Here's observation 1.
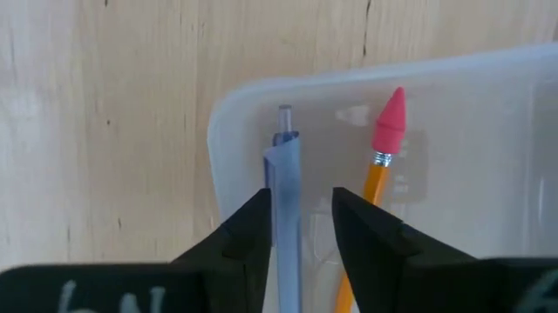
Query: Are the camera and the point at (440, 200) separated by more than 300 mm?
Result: no
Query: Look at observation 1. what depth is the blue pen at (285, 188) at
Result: 120 mm
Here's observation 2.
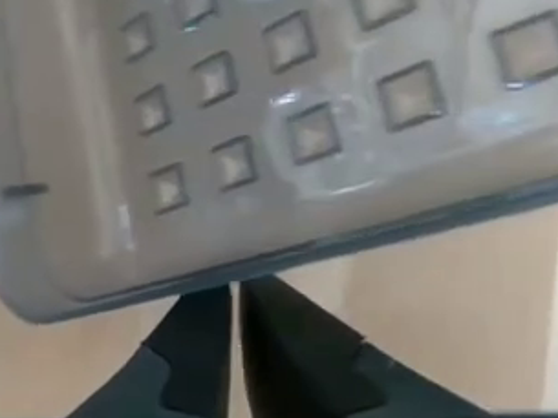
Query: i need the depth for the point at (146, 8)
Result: 101 mm
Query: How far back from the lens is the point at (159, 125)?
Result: 101 mm
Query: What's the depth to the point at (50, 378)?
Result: 135 mm
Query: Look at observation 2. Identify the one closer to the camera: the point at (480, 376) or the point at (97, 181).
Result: the point at (97, 181)
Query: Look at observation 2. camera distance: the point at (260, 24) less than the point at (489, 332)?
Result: yes
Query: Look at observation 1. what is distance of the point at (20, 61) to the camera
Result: 118 mm
